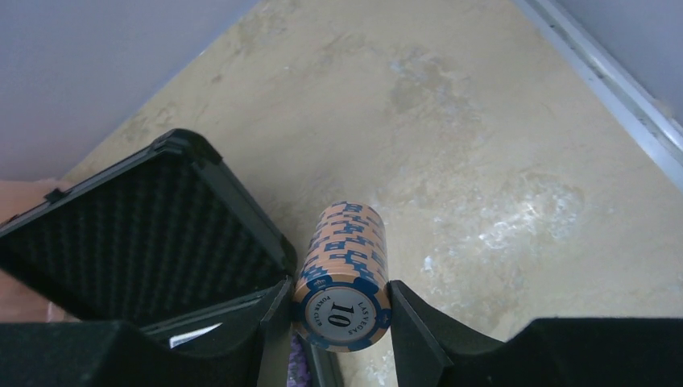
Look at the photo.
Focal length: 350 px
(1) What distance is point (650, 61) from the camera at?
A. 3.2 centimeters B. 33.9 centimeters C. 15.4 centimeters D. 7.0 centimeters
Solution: B
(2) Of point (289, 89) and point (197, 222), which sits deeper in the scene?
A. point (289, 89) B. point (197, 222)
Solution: A
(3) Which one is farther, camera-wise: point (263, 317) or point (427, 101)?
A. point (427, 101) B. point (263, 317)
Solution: A
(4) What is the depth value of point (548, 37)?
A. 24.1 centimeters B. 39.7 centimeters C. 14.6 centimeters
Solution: B
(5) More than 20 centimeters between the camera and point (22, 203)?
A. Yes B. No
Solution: A
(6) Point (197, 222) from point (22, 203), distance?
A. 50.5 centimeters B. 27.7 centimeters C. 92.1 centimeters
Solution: B
